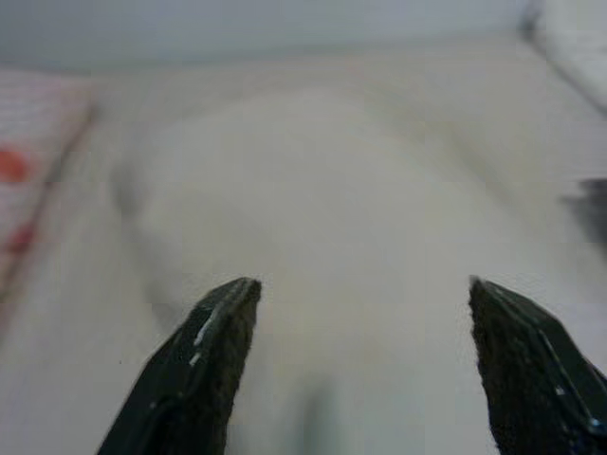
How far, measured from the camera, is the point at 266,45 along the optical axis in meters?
0.86

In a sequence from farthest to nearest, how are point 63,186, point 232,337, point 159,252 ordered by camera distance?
point 63,186
point 159,252
point 232,337

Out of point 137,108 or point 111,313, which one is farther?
point 137,108

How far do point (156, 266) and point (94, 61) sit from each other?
72.5cm

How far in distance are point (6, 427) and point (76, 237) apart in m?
0.24

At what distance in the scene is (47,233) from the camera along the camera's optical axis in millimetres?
553

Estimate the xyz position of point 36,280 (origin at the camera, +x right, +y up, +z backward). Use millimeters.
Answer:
(-362, -67, -506)

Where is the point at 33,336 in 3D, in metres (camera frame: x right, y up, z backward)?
(-0.330, -0.129, -0.457)

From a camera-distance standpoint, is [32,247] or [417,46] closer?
[32,247]

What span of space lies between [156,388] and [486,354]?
0.08 m

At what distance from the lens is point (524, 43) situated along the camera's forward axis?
0.80 meters

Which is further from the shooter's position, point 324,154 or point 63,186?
point 63,186

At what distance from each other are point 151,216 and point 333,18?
674 mm

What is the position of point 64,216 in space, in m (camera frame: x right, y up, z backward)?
(-0.365, 0.020, -0.570)

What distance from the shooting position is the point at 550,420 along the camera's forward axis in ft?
0.22

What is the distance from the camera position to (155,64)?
853 millimetres

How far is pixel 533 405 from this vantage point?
0.242ft

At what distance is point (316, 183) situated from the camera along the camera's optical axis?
34.7 centimetres

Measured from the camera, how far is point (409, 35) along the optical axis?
857mm

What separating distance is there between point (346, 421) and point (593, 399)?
0.20 m

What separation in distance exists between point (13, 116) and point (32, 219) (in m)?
0.16

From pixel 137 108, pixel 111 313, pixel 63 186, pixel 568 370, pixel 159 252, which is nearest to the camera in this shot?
pixel 568 370

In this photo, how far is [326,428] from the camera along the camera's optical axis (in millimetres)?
240
